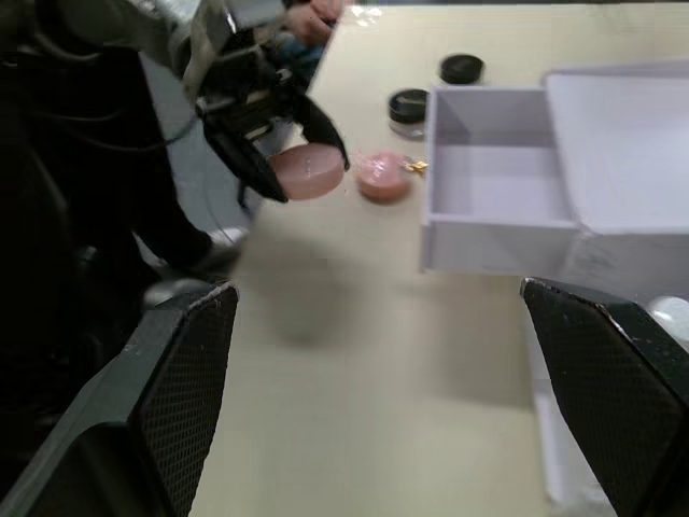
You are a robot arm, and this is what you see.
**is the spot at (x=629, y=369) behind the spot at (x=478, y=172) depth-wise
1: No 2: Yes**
1

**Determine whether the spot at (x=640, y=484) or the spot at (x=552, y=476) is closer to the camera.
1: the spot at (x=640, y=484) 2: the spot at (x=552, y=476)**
1

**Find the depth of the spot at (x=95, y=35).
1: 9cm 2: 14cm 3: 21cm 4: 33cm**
4

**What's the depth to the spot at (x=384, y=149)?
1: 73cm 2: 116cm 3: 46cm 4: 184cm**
3

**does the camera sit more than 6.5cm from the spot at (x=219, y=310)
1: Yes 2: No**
1

